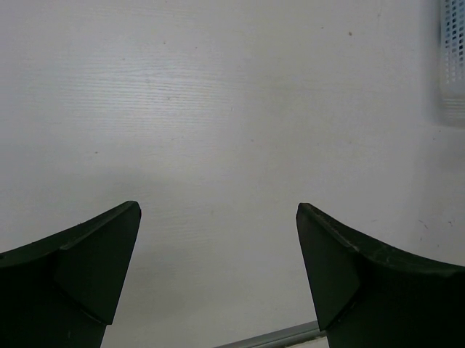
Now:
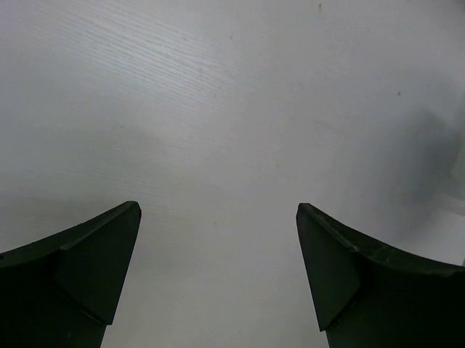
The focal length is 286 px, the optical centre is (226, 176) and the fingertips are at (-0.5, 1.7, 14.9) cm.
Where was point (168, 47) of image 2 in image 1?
[111, 72]
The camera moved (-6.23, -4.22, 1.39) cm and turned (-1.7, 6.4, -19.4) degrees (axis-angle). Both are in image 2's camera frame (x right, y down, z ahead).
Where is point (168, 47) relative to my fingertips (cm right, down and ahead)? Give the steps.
In image 1: (111, 72)
Lens distortion: small
Without the rotation = (111, 72) rotated by (1.7, -6.4, 19.4) degrees = (117, 17)
Disparity in x = 117 - 168 = -51 px
Pixels from centre = 117 - 226 = -109 px
Depth = (focal length * move right - pixels from centre * move ahead) / disparity = (286 * (-6.23) - (-109) * 1.39) / (-51) = (-1781.78 - (-151.51)) / (-51) = -1630.27 / (-51) = 32.0 cm
Right of the camera ~ -6.6 cm
Down from the camera ~ -14.6 cm
From the fingertips = (right, down, depth) - fingertips = (-6.6, -14.6, 32.0) - (-0.5, 1.7, 14.9) = (-6.1, -16.3, 17.1) cm
Would the fingertips close on that exact spot? no
